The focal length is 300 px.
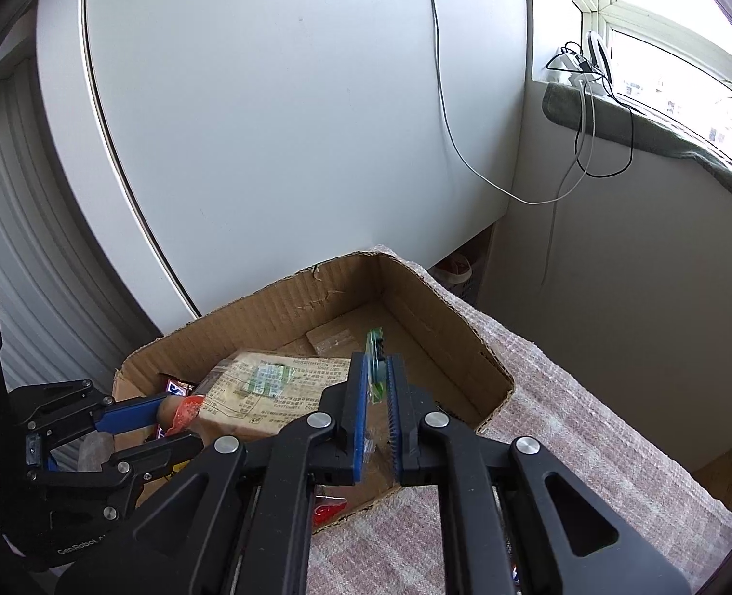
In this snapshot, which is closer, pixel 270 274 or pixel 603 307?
pixel 270 274

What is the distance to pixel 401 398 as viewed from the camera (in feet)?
0.29

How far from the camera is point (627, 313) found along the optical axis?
16.91 inches

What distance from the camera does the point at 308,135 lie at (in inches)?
9.37

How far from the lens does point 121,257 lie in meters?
0.17

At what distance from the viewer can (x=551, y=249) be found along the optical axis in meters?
0.54

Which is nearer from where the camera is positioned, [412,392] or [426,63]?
[412,392]

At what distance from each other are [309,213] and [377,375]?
215 millimetres

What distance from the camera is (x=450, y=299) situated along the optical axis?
28.2 cm

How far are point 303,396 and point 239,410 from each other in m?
0.04

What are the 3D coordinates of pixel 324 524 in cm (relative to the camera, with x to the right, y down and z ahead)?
(-2.1, 11.1, 11.3)

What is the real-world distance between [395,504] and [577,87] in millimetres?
647

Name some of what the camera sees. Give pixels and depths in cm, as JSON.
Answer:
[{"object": "cardboard box", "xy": [295, 315], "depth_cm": 25.2}]

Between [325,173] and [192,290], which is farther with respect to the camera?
[325,173]

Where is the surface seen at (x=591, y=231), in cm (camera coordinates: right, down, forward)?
(43.3, -12.4, 44.1)

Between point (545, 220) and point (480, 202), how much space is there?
165 mm

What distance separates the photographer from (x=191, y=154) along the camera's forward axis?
7.09 inches

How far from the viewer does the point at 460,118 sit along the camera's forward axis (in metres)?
0.35
